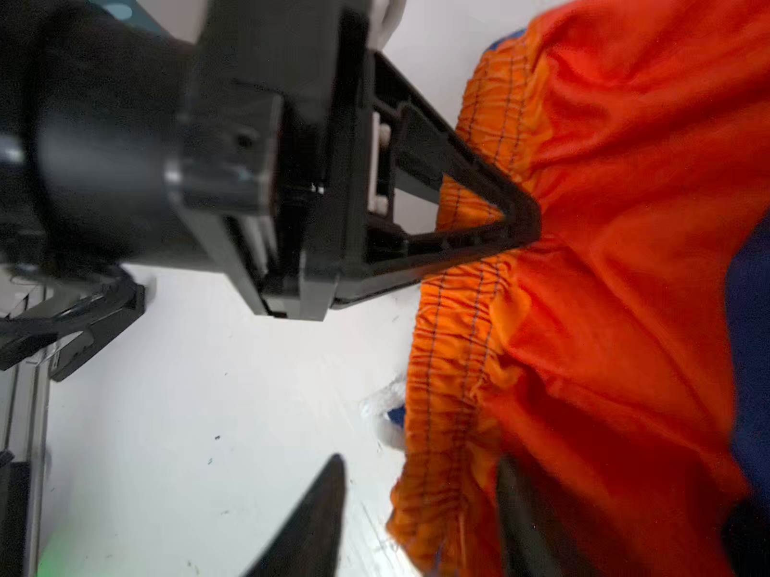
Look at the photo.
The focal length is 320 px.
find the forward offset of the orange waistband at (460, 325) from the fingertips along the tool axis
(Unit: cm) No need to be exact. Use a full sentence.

Along the tool axis, the orange waistband at (460, 325) sits beyond the tool tip by 4 cm.

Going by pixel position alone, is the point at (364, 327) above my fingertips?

Yes.

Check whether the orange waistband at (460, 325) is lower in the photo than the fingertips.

No.

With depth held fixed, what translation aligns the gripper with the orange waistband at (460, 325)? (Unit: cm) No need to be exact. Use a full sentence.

The end effector points straight at the orange waistband at (460, 325) after shifting 2 cm to the right and 2 cm up.

